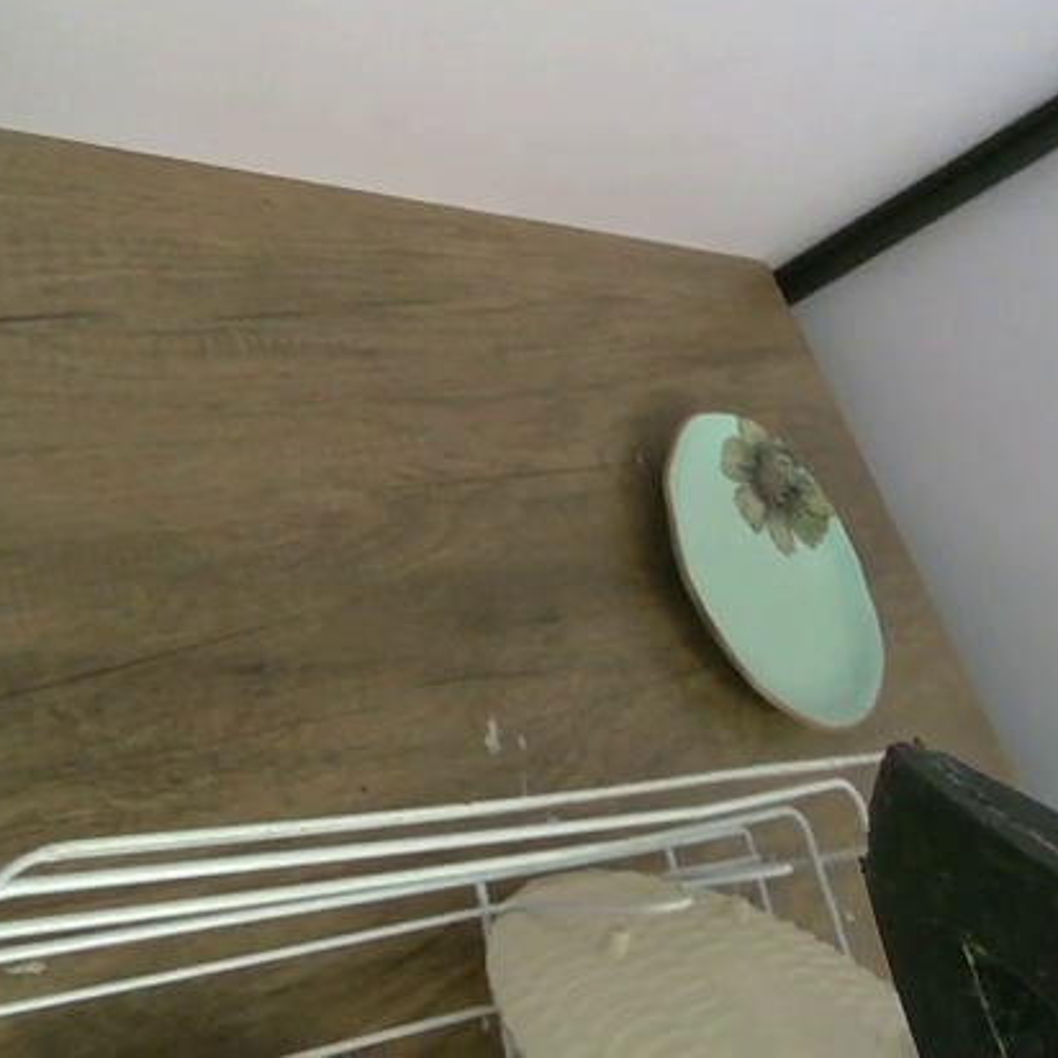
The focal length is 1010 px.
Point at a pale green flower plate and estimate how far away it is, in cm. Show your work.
Position in the image: (761, 545)
Edge pixels: (689, 419), (856, 720)
Apparent size = √((856 - 689)² + (720 - 419)²) = 344 px
Physical size ≈ 19.8 cm
Distance from the camera = focal length · physical size / apparent size = 1010 · 19.8 / 344 = 58.1 cm
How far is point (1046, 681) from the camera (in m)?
0.755
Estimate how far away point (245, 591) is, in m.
0.384
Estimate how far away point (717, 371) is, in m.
0.707
